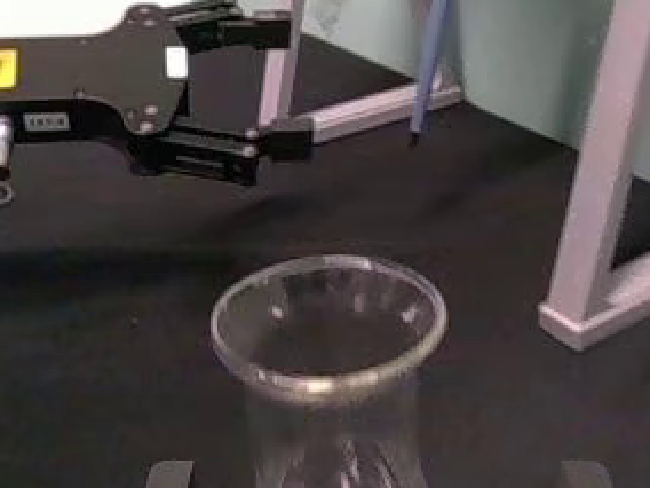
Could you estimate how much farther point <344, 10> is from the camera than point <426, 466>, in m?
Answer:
Something like 0.460 m.
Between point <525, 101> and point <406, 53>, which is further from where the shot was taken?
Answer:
That's point <406, 53>.
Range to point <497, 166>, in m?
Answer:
The camera is 0.573 m from point <497, 166>.
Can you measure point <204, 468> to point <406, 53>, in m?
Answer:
Around 0.476 m.
